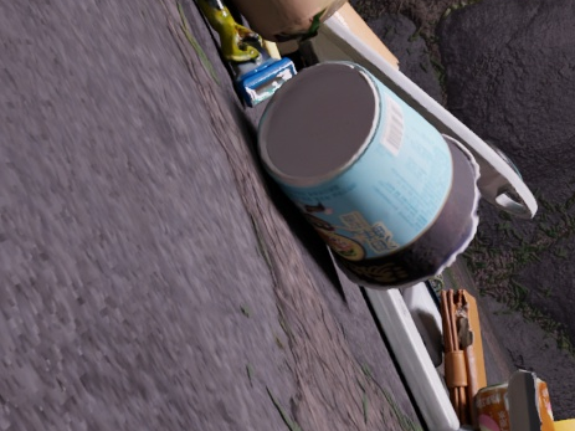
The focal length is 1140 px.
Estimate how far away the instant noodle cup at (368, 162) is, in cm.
67.3
